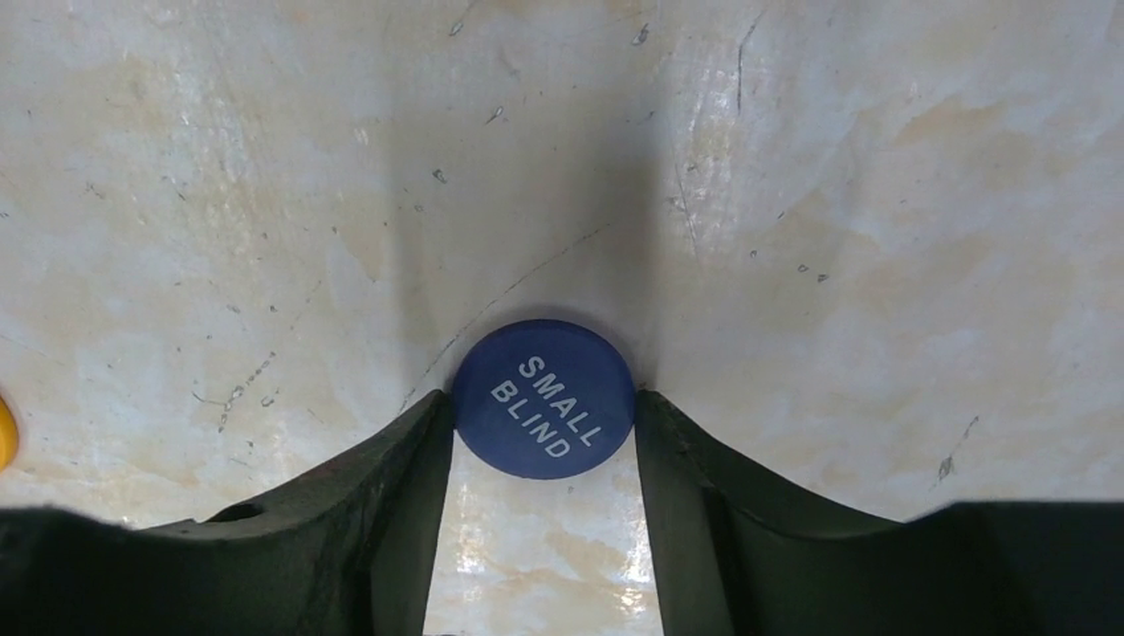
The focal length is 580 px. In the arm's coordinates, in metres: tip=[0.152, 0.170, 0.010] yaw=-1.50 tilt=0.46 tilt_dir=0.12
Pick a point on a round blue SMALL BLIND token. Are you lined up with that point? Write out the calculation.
Round blue SMALL BLIND token: pixel (544, 394)
Going straight down, the gripper lands at: (547, 400)
Error right in the image ≈ -0.001 m
Error up in the image ≈ 0.005 m
Image right, in the arm's axes = (cos(yaw), sin(yaw)) = (cos(-1.50), sin(-1.50)) = (0.071, -0.997)
Image up, in the arm's axes = (-sin(yaw), cos(yaw)) = (0.997, 0.071)
Move = error right × image right + error up × image up = -0.001 × (0.071, -0.997) + 0.005 × (0.997, 0.071) = (0.005, 0.001) m
New position = tip + move = (0.152, 0.170) + (0.005, 0.001) = (0.157, 0.171) m
Length of the move = √(0.005² + 0.001²) = 0.005 m
Lined up (within 0.02 m)? 0.005 < 0.02, so yes
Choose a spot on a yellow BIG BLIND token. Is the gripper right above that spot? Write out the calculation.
Yellow BIG BLIND token: pixel (9, 437)
Going straight down, the gripper lands at: (547, 400)
Error right in the image ≈ -0.144 m
Error up in the image ≈ -0.013 m
Image right, in the arm's axes = (cos(yaw), sin(yaw)) = (cos(-1.50), sin(-1.50)) = (0.071, -0.997)
Image up, in the arm's axes = (-sin(yaw), cos(yaw)) = (0.997, 0.071)
Move = error right × image right + error up × image up = -0.144 × (0.071, -0.997) + (-0.013) × (0.997, 0.071) = (-0.023, 0.143) m
New position = tip + move = (0.152, 0.170) + (-0.023, 0.143) = (0.129, 0.313) m
Length of the move = √((-0.023)² + 0.143²) = 0.145 m
Lined up (within 0.02 m)? 0.145 ≥ 0.02, so no
